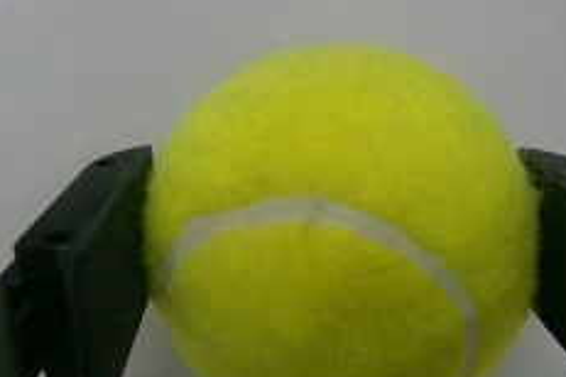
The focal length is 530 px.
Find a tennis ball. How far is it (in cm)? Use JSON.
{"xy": [339, 219], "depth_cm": 7.4}
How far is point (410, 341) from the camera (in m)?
0.08
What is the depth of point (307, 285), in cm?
7.6
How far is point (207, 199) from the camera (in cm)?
8.2
